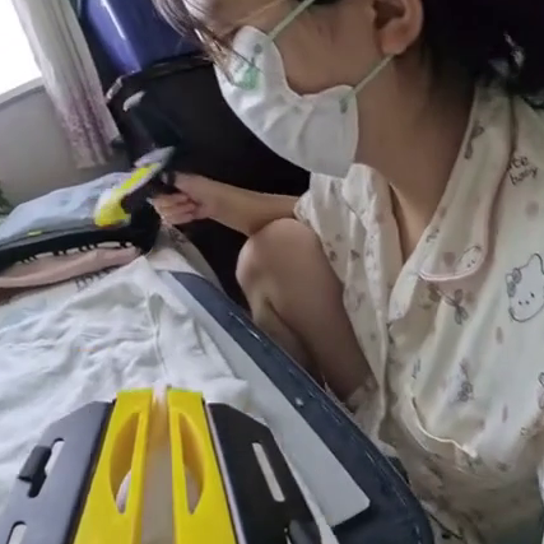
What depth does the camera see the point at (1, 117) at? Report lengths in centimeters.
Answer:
The depth is 201.8 cm.
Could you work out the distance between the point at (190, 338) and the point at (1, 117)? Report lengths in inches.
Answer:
About 101.0 in.
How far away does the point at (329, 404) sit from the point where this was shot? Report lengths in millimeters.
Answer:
Its depth is about 427 mm.
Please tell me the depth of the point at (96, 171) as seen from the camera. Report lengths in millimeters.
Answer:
The point at (96, 171) sits about 2402 mm away.
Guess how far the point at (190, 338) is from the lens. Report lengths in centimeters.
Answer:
It's about 56.7 cm away.
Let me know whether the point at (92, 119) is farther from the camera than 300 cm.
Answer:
nope
